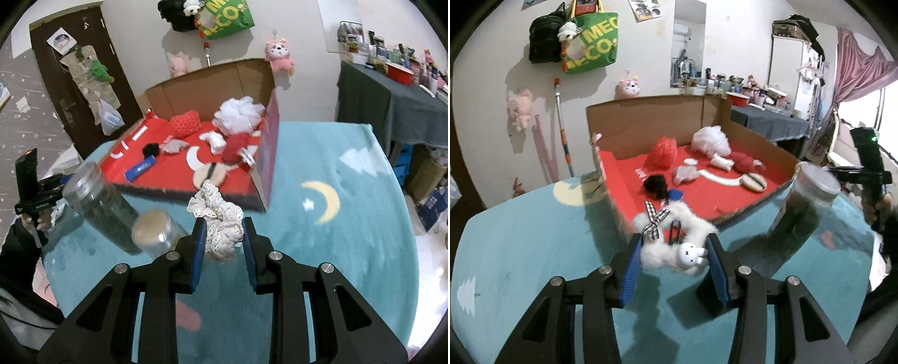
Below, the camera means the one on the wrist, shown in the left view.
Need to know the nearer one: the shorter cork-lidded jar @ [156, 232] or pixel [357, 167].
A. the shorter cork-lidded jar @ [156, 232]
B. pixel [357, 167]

A

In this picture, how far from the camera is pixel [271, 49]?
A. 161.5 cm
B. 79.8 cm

B

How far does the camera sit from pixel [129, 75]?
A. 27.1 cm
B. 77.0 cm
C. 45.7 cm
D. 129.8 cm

D

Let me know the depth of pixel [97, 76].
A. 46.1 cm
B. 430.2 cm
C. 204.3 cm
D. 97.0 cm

D

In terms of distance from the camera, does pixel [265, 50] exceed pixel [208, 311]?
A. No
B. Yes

B

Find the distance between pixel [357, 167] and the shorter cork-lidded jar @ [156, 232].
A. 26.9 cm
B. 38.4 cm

A

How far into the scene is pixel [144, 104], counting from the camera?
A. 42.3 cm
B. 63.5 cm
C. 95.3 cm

A

